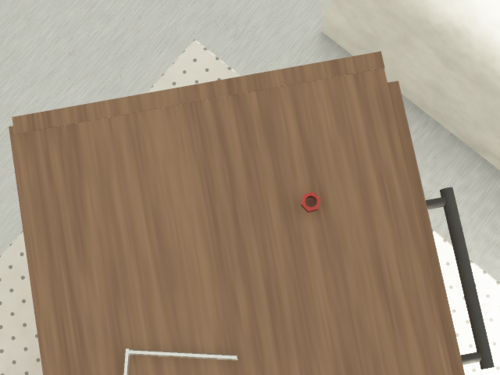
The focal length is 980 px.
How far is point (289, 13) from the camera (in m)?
1.836
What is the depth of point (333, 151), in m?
0.724
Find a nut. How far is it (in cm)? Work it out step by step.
Pixel: (308, 208)
Edges: (308, 212), (313, 192)
Apparent size = √((313 - 308)² + (212 - 192)²) = 21 px
True size ≈ 1.5 cm
Distance from the camera = focal length × true size / apparent size = 980 × 1.5 / 21 = 70.0 cm
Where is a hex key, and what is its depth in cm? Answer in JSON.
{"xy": [172, 355], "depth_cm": 69.0}
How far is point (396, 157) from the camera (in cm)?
72.3
